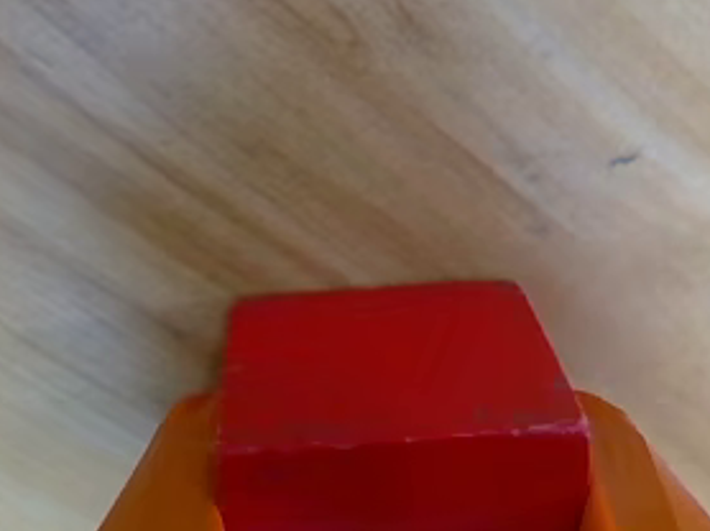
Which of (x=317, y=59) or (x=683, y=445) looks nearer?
(x=317, y=59)

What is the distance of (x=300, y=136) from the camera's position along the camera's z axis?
133 mm

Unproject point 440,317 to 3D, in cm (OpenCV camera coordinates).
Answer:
(1.1, 0.7, 12.9)

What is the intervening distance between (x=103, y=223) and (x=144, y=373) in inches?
0.91

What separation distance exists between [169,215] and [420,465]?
0.052 meters

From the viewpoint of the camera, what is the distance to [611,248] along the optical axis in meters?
0.143

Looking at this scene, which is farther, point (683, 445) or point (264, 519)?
point (683, 445)

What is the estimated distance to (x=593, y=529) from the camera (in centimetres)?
10.7

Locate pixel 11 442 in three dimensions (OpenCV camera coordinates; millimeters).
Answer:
(-51, 26, 145)

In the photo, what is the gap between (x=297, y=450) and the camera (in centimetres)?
10.4

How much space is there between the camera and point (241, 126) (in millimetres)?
132

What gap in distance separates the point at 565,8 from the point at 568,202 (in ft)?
0.084

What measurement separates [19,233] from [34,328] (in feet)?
0.046

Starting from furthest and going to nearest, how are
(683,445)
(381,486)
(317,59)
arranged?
(683,445)
(317,59)
(381,486)

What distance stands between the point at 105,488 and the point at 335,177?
5.9 centimetres

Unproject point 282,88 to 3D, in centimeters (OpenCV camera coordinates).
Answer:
(-0.9, -2.2, 13.0)

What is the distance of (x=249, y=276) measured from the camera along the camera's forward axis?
0.139 m

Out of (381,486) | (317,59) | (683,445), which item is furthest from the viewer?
(683,445)

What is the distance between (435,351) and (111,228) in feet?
0.154

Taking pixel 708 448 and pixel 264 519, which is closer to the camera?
pixel 264 519

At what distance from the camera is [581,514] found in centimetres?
10.9

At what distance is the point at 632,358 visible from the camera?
0.150 metres

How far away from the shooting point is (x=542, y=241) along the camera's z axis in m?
0.142
